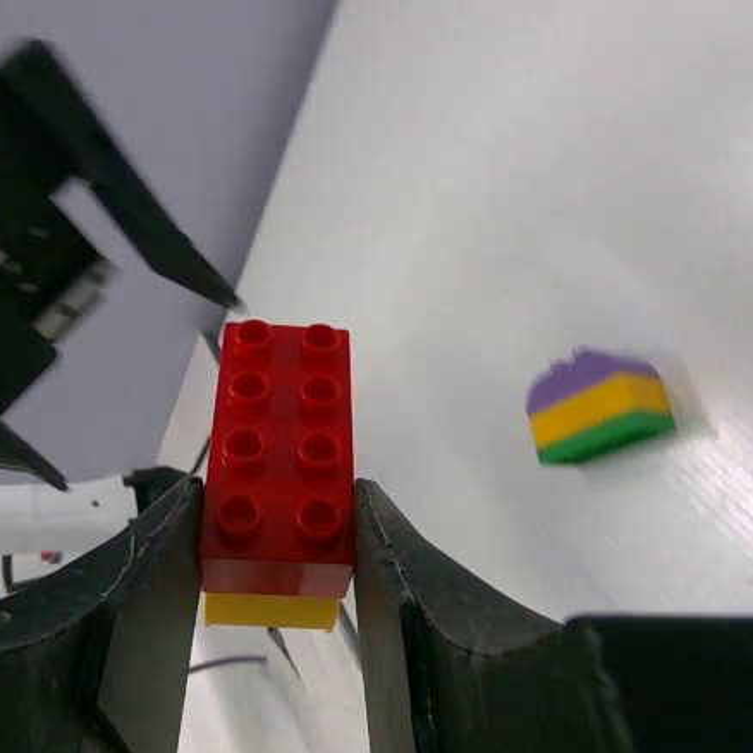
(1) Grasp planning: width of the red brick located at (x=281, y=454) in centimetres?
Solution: 3.0 centimetres.
